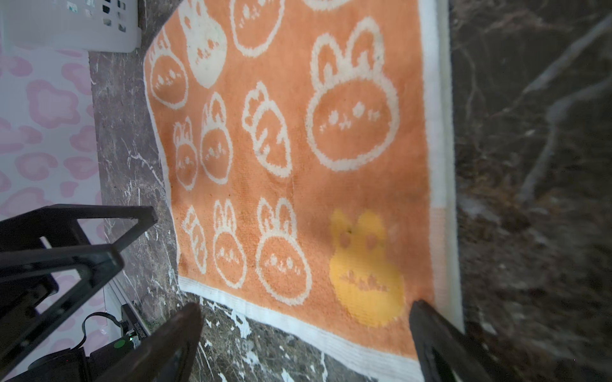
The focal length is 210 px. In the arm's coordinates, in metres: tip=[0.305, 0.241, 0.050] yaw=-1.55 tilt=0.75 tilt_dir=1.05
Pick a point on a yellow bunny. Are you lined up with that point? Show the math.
Yellow bunny: at (366, 279)
Going straight down, the gripper lands at: (338, 282)
Error right in the image ≈ 0.016 m
Error up in the image ≈ 0.007 m
Image right, in the arm's axes = (cos(yaw), sin(yaw)) = (cos(-1.55), sin(-1.55)) = (0.021, -1.000)
Image up, in the arm's axes = (-sin(yaw), cos(yaw)) = (1.000, 0.021)
Move = error right × image right + error up × image up = 0.016 × (0.021, -1.000) + 0.007 × (1.000, 0.021) = (0.007, -0.016) m
Target = tip + move = (0.305, 0.241) + (0.007, -0.016) = (0.312, 0.225) m
Distance to move = √(0.007² + (-0.016)²) = 0.017 m
Lined up (within 0.02 m)? 0.017 < 0.02, so yes
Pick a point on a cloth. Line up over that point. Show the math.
Cloth: at (294, 90)
Going straight down, the gripper lands at: (338, 282)
Error right in the image ≈ -0.030 m
Error up in the image ≈ 0.102 m
Image right, in the arm's axes = (cos(yaw), sin(yaw)) = (cos(-1.55), sin(-1.55)) = (0.021, -1.000)
Image up, in the arm's axes = (-sin(yaw), cos(yaw)) = (1.000, 0.021)
Move = error right × image right + error up × image up = -0.030 × (0.021, -1.000) + 0.102 × (1.000, 0.021) = (0.101, 0.032) m
Target = tip + move = (0.305, 0.241) + (0.101, 0.032) = (0.406, 0.273) m
Distance to move = √(0.101² + 0.032²) = 0.106 m
Already lined up (within 0.02 m)? 0.106 ≥ 0.02, so no
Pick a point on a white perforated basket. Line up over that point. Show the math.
White perforated basket: at (73, 24)
Going straight down, the gripper lands at: (338, 282)
Error right in the image ≈ -0.268 m
Error up in the image ≈ 0.194 m
Image right, in the arm's axes = (cos(yaw), sin(yaw)) = (cos(-1.55), sin(-1.55)) = (0.021, -1.000)
Image up, in the arm's axes = (-sin(yaw), cos(yaw)) = (1.000, 0.021)
Move = error right × image right + error up × image up = -0.268 × (0.021, -1.000) + 0.194 × (1.000, 0.021) = (0.188, 0.272) m
Target = tip + move = (0.305, 0.241) + (0.188, 0.272) = (0.493, 0.513) m
Distance to move = √(0.188² + 0.272²) = 0.331 m
Already lined up (within 0.02 m)? 0.331 ≥ 0.02, so no
